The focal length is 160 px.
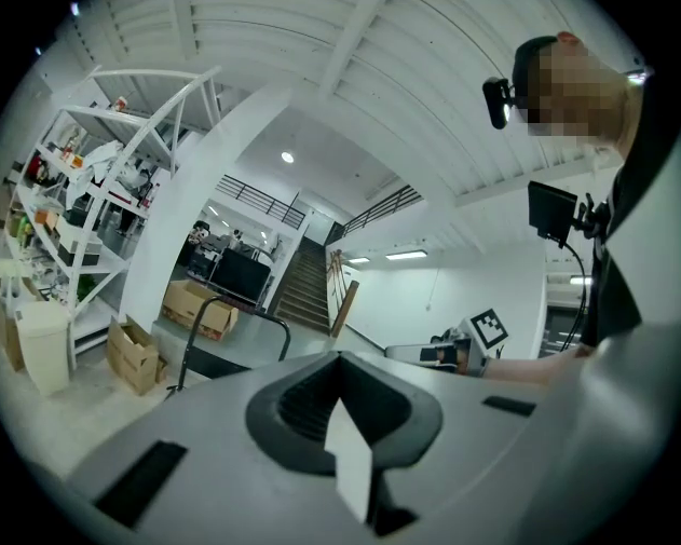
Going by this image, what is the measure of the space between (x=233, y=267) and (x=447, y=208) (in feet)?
10.259

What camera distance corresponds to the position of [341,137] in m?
4.184

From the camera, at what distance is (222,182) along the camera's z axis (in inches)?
208.60

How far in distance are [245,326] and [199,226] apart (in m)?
3.098

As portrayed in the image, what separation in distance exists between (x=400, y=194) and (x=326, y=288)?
303.2cm

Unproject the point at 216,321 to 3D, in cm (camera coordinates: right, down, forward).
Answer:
(-103.5, 40.8, 113.8)

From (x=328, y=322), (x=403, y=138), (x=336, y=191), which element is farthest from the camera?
(x=336, y=191)

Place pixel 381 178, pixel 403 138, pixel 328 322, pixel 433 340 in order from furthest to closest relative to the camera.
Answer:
pixel 381 178 > pixel 328 322 > pixel 433 340 > pixel 403 138

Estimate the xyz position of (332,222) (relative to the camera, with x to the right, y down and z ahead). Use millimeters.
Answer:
(-390, -2570, 8189)

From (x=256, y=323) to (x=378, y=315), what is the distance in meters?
3.071

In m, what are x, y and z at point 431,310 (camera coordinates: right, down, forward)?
(1.762, 0.737, 2.893)

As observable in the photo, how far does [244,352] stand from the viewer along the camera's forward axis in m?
1.251

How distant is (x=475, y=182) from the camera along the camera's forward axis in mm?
1463

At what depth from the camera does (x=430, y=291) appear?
308.7 cm

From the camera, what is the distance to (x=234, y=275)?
7.307ft

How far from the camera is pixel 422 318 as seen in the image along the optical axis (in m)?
2.973

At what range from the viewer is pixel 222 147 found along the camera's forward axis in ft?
2.820

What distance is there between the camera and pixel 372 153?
150.7 cm

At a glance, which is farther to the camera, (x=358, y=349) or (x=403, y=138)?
(x=358, y=349)

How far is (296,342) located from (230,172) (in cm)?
778.5

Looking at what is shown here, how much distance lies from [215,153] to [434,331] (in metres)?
3.694

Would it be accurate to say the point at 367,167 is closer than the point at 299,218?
Yes

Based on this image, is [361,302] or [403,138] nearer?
[403,138]
